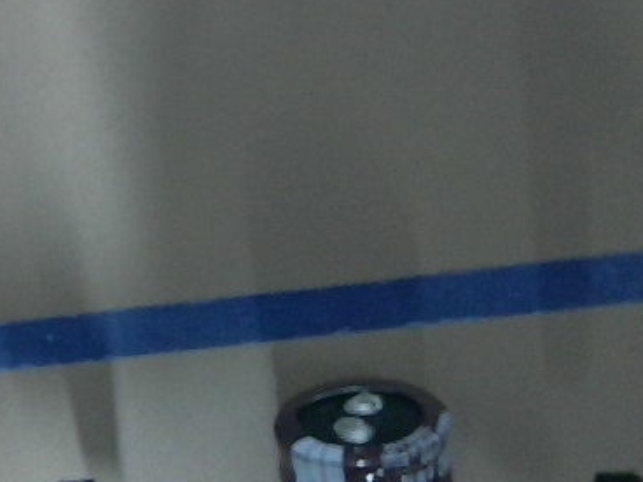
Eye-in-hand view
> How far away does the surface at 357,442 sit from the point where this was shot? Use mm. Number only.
159
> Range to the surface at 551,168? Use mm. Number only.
157
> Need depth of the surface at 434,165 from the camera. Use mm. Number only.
156
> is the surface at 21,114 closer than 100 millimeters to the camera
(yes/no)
No
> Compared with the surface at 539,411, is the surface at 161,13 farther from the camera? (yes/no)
No
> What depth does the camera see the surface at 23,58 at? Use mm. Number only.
151
